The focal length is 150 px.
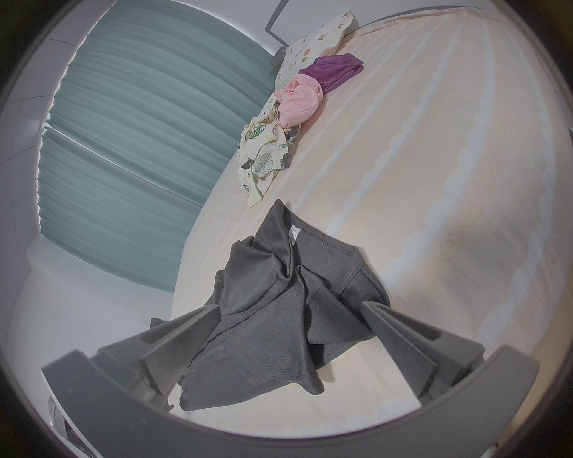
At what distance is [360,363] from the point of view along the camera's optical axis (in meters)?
0.08

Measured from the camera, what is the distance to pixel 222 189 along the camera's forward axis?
77.3cm

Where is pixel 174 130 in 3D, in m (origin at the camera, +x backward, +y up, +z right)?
(-1.089, 0.922, -1.045)

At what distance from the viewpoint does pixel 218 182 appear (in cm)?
112.6

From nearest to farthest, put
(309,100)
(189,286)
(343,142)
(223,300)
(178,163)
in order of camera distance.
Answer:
1. (343,142)
2. (223,300)
3. (309,100)
4. (189,286)
5. (178,163)

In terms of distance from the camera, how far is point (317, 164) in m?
0.22

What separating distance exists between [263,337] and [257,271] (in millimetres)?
84

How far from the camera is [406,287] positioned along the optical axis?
85 millimetres

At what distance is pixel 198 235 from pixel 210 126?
1096mm

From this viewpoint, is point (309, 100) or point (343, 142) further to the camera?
point (309, 100)

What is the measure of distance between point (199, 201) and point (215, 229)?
1.29 meters

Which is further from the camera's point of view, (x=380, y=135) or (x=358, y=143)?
(x=358, y=143)

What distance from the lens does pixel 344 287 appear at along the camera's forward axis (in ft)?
0.38

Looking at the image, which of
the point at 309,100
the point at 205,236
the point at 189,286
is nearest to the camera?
the point at 309,100

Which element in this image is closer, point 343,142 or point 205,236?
point 343,142

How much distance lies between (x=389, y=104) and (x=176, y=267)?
99.11 inches

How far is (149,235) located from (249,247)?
2056 millimetres

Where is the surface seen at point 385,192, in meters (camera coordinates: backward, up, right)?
(-0.124, 0.034, 0.090)

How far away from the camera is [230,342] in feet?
0.62

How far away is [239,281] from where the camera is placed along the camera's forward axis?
0.23 m

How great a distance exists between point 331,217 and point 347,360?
13.4 cm

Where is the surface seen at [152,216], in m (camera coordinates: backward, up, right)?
(-1.410, 0.151, -1.521)

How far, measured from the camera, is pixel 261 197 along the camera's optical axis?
1.038 ft
